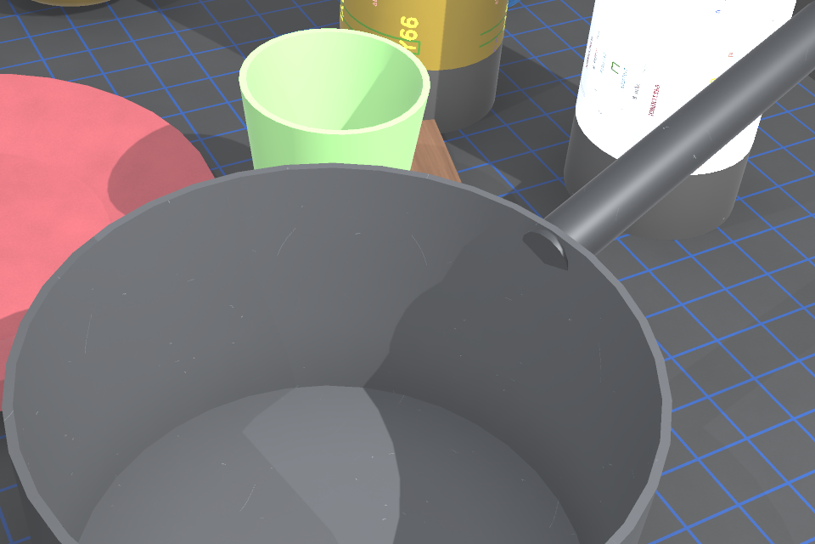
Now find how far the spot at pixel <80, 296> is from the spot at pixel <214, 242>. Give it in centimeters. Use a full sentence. The distance separating the spot at pixel <214, 242> and the spot at pixel <80, 296> is roughly 6.0 centimetres.
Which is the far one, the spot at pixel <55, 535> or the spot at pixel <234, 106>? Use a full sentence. Between the spot at pixel <55, 535> and the spot at pixel <234, 106>, the greater distance from the camera belongs to the spot at pixel <234, 106>.
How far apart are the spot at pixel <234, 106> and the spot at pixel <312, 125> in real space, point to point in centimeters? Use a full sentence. The spot at pixel <234, 106> and the spot at pixel <312, 125> sit about 11.2 centimetres from each other.
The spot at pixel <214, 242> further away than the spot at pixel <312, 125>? nope
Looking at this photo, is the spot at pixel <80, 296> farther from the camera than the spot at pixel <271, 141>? nope
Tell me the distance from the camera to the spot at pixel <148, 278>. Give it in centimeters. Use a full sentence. The spot at pixel <148, 278> is at a depth of 45.2 centimetres.
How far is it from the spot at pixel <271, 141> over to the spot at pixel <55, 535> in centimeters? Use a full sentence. Measured in 3D, the distance from the spot at pixel <271, 141> to the spot at pixel <55, 535> is 22.5 centimetres.
